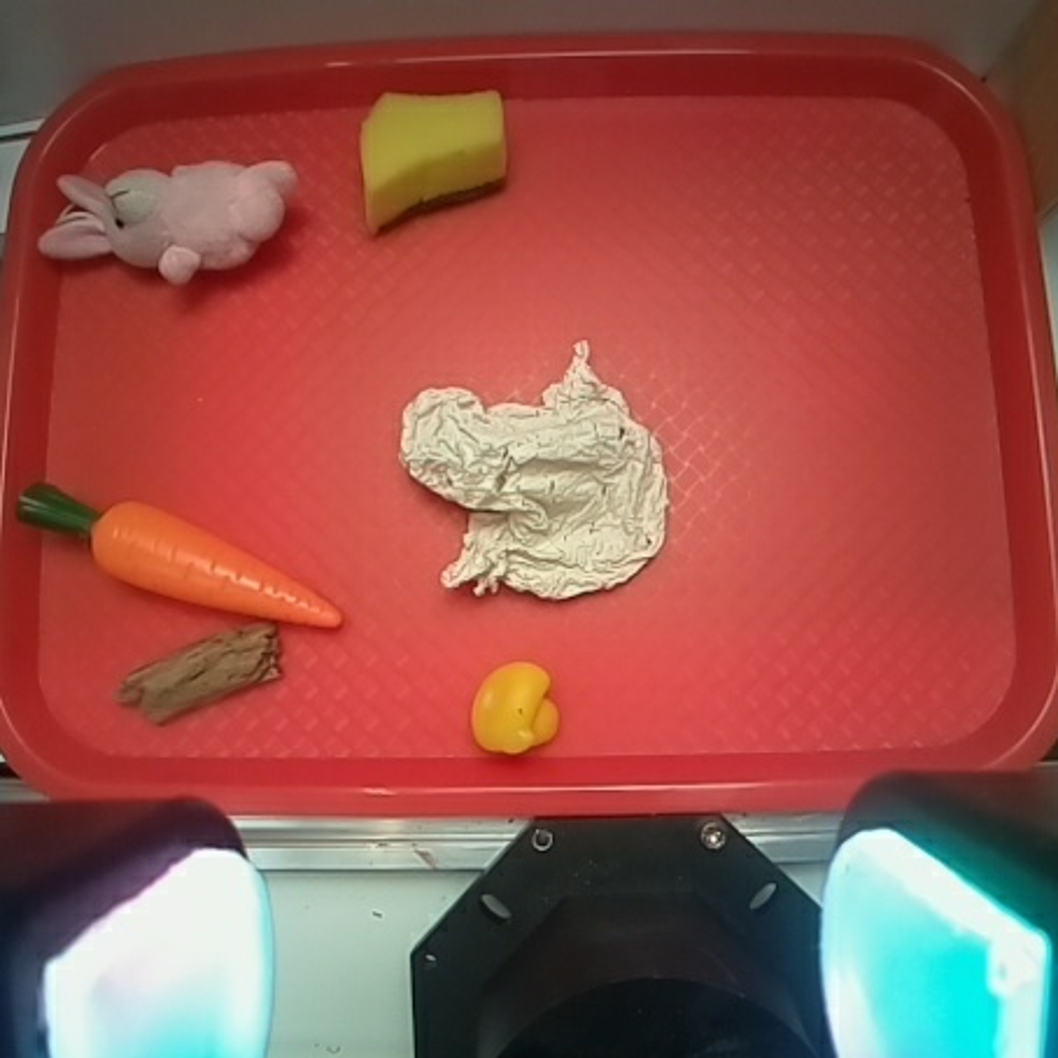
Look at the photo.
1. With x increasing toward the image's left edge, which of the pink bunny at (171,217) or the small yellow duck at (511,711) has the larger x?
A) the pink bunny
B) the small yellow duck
A
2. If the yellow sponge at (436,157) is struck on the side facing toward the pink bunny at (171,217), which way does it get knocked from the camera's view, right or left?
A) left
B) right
B
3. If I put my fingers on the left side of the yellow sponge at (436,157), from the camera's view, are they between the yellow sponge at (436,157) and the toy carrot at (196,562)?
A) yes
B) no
A
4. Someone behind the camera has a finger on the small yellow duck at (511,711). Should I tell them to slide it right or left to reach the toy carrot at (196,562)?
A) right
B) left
B
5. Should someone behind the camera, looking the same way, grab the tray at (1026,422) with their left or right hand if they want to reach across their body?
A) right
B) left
B
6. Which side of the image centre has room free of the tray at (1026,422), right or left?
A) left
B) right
A
